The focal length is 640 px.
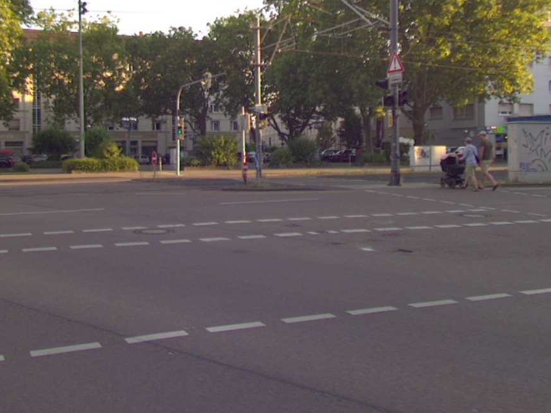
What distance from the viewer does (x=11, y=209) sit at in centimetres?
1562

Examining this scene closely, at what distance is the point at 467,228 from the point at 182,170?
34921 mm

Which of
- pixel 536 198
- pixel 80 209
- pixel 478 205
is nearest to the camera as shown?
pixel 80 209

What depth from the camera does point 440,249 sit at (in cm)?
984

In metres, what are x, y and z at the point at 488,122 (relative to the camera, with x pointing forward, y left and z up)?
(74.36, -23.92, 9.39)

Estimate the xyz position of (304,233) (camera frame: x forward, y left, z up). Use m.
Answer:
(11.23, -0.47, -0.45)

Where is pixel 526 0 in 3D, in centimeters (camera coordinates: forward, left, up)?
(5191, -1997, 1605)

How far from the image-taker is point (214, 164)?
4659 cm

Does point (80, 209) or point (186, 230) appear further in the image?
point (80, 209)

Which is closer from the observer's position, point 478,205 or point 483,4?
point 478,205

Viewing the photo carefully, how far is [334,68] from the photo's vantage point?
59.5 metres

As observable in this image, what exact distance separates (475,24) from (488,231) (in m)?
46.8

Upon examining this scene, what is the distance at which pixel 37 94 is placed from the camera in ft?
238

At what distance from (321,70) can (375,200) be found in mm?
36812

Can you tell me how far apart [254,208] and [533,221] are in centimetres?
615

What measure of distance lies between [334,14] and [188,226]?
47.7m

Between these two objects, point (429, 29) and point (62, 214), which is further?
point (429, 29)

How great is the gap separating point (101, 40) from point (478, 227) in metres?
64.6

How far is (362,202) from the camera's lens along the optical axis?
1754 cm

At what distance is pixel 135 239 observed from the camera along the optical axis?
10513mm

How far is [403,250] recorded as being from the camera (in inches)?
381

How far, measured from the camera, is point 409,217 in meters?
14.1

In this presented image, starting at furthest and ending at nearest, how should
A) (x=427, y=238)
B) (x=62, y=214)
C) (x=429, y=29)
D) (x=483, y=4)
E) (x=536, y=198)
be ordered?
(x=429, y=29) > (x=483, y=4) > (x=536, y=198) > (x=62, y=214) > (x=427, y=238)
